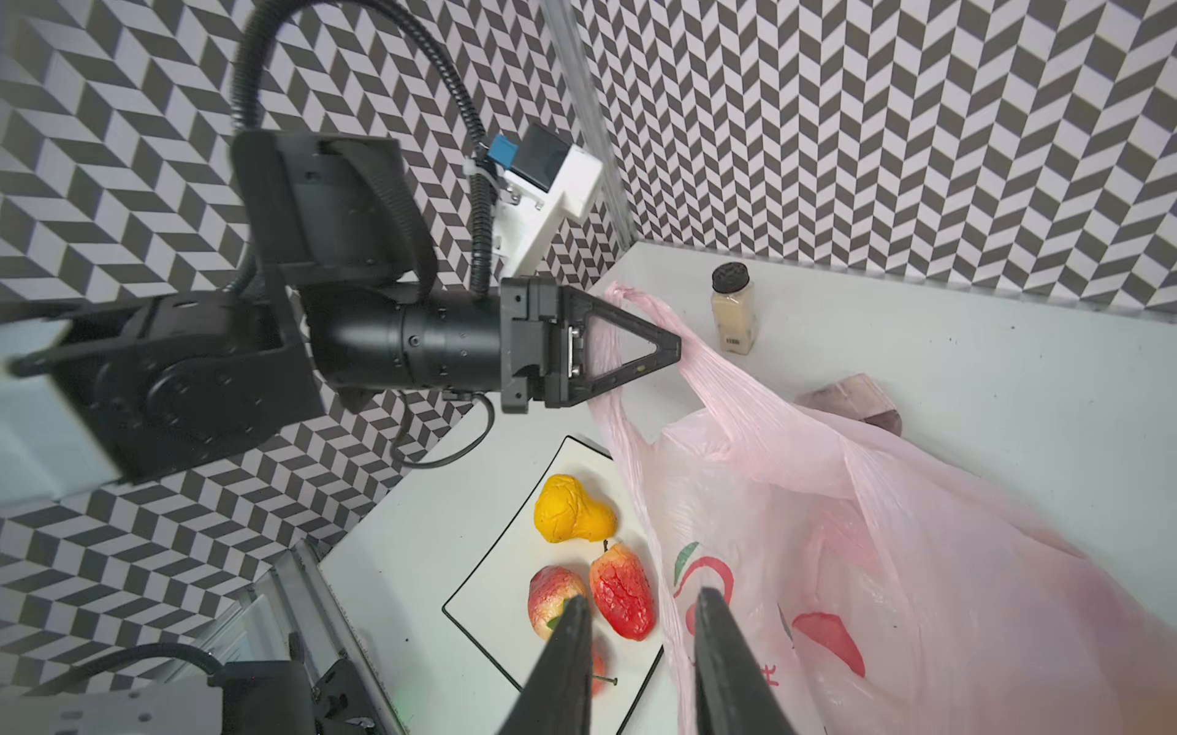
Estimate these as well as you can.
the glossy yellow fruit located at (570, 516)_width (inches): 2.9
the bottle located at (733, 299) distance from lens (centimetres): 48.1
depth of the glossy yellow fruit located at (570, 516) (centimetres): 39.9
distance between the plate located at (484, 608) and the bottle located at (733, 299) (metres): 0.415
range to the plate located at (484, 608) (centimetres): 42.0
